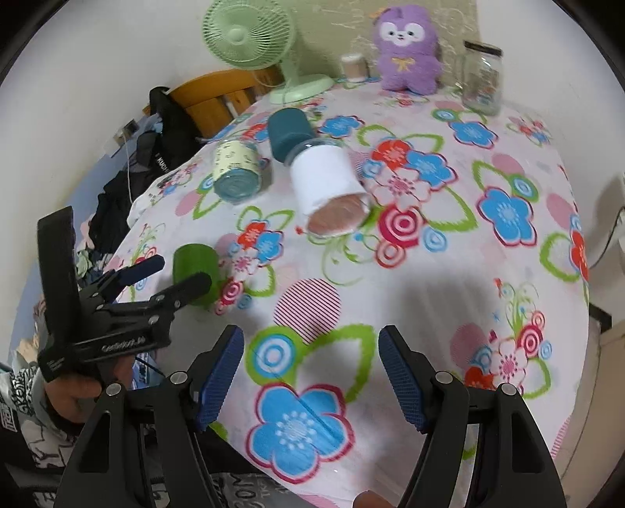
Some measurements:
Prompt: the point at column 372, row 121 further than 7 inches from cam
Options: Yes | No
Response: Yes

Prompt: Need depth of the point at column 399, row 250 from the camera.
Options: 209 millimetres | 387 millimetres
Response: 209 millimetres

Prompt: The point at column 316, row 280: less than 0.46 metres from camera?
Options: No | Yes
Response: Yes

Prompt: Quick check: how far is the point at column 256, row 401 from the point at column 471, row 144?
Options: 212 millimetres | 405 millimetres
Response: 405 millimetres

